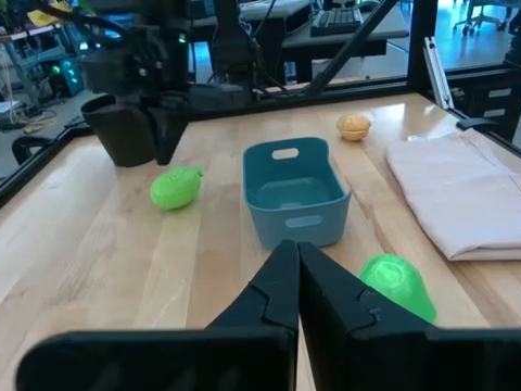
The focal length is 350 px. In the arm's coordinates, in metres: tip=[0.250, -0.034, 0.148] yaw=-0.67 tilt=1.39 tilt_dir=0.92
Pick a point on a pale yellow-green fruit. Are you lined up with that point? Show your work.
Pale yellow-green fruit: at (176, 188)
Going straight down, the gripper lands: below the picture
Error right in the picture ≈ -0.136 m
Error up in the picture ≈ 0.294 m
Picture right, in the arm's axes = (cos(yaw), sin(yaw)) = (cos(-0.67), sin(-0.67)) = (0.784, -0.621)
Picture up, in the arm's axes = (-sin(yaw), cos(yaw)) = (0.621, 0.784)
Move = error right × picture right + error up × picture up = -0.136 × (0.784, -0.621) + 0.294 × (0.621, 0.784) = (0.076, 0.315) m
Target = tip + move = (0.250, -0.034) + (0.076, 0.315) = (0.326, 0.281) m
Distance to move = √(0.076² + 0.315²) = 0.324 m
Lined up (within 0.02 m)? 0.324 ≥ 0.02, so no
